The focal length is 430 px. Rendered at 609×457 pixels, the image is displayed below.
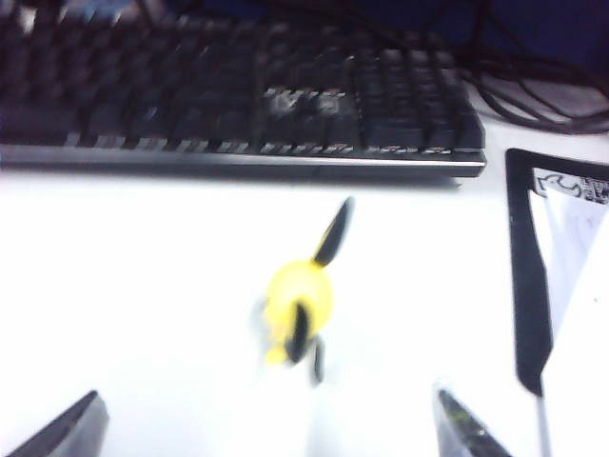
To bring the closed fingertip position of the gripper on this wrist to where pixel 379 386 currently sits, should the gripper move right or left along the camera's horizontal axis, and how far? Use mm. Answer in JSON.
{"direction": "right", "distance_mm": 40}

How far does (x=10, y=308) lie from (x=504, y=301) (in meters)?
0.245

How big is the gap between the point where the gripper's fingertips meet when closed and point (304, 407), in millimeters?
95

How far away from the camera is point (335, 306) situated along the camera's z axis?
0.721 ft

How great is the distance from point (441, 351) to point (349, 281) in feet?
0.186

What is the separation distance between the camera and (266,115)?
270mm

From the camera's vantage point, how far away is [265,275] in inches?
8.99

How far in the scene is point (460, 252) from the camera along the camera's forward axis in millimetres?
255

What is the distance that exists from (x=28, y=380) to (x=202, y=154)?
141 mm

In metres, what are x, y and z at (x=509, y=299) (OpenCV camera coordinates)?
(0.107, 0.039, 0.234)

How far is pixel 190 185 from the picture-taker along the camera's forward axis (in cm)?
27.2

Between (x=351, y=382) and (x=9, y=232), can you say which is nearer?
(x=351, y=382)

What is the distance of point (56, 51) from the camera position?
285 mm

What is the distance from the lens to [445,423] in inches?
3.43

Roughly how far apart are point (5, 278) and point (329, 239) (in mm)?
162

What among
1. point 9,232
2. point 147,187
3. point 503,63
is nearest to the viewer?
point 9,232

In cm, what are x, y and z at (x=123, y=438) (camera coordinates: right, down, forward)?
(-7.2, 8.1, 16.7)

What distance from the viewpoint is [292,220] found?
260 mm

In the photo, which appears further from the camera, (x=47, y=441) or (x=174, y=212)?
(x=174, y=212)

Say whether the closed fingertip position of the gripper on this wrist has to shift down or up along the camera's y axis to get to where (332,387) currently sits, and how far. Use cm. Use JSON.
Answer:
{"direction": "down", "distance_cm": 3.3}

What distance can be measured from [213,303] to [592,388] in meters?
0.182

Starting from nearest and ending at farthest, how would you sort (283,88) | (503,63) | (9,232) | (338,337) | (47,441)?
(47,441), (338,337), (9,232), (283,88), (503,63)

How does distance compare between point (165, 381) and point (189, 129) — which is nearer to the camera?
point (165, 381)

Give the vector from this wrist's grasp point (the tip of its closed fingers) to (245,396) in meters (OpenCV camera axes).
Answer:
(-0.018, 0.034, 0.087)

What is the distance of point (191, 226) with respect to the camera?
248 millimetres

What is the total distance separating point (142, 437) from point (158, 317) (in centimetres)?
5.4

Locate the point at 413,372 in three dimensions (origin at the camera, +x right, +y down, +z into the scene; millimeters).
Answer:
(47, 66, 198)
